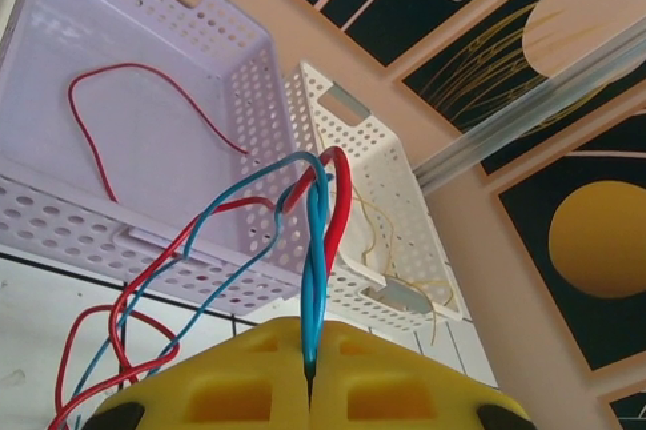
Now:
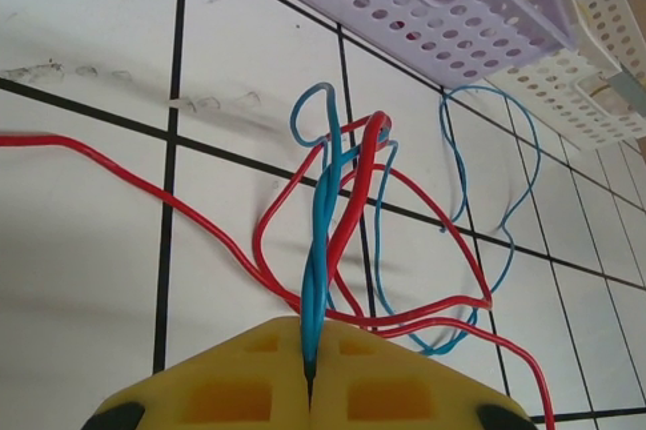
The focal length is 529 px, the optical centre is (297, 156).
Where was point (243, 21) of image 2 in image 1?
[21, 305]
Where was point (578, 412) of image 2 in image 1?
out of view
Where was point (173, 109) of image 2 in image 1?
out of view
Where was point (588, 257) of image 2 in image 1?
out of view
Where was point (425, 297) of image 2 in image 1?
out of view
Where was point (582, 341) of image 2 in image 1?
out of view
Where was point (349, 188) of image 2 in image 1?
out of view
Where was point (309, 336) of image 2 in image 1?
on the gripper
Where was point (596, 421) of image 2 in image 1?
out of view
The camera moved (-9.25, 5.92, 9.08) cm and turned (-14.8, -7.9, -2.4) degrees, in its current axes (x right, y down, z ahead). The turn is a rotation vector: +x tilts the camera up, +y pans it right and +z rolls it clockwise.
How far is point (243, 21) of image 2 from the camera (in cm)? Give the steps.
In image 1: (21, 305)
Lens distortion: small
With the camera's turn undone = (21, 305) rotated by (14.8, 7.9, 2.4) degrees = (113, 151)
Disparity in x = 113 - 243 = -130 px
Pixels from centre = 113 - 297 = -184 px
Depth = (focal length * move right - pixels from centre * move ahead) / disparity = (529 * (-9.25) - (-184) * 9.08) / (-130) = (-4893.25 - (-1670.72)) / (-130) = -3222.53 / (-130) = 24.8 cm
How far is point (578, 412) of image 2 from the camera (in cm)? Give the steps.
In image 1: out of view, so can't triangulate
Estimated depth: about 31.6 cm
